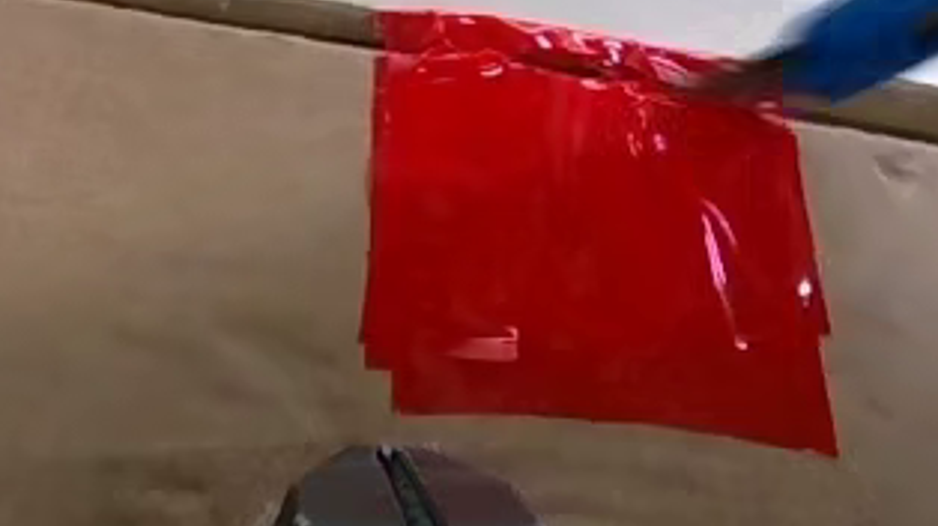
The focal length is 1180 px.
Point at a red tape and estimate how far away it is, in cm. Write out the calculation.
Position in the image: (592, 228)
Edges: (371, 207), (814, 251)
Size in pixels = sqrt((814 - 371)^2 + (251 - 207)^2) = 445 px
Physical size ≈ 4.8 cm
Distance from the camera = focal length * physical size / size in pixels = 1180 * 4.8 / 445 = 12.7 cm
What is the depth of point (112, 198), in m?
0.113
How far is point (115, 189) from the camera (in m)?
0.114
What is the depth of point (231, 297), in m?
0.111
